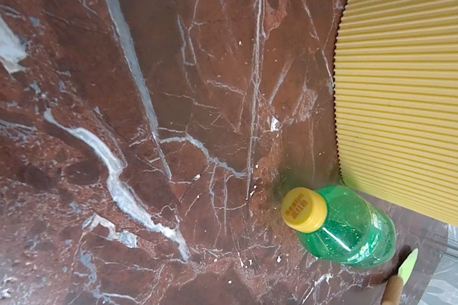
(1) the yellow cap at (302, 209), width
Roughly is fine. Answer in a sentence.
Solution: The breadth of the yellow cap at (302, 209) is about 3 centimeters.
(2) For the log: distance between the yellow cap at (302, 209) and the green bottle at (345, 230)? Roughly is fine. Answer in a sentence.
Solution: In the real scene, the yellow cap at (302, 209) and the green bottle at (345, 230) are separated by 4 centimeters, point to point.
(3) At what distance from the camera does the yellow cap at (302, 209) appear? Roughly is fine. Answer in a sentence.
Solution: Looking through the camera, the yellow cap at (302, 209) is about 22 centimeters away.
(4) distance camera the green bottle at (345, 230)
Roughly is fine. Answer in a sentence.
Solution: Looking through the camera, the green bottle at (345, 230) is about 24 centimeters away.
